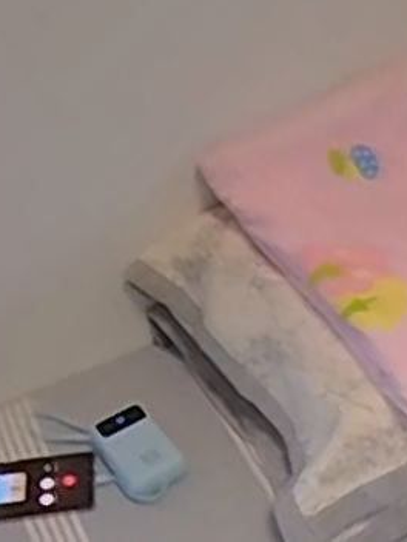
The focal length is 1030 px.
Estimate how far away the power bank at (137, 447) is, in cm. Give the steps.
Endpoints: (104, 418), (164, 494)
True size ≈ 10.6 cm
Size in pixels = √((164 - 104)² + (494 - 418)²) = 97 px
Depth = focal length · true size / size in pixels = 1030 · 10.6 / 97 = 112.6 cm
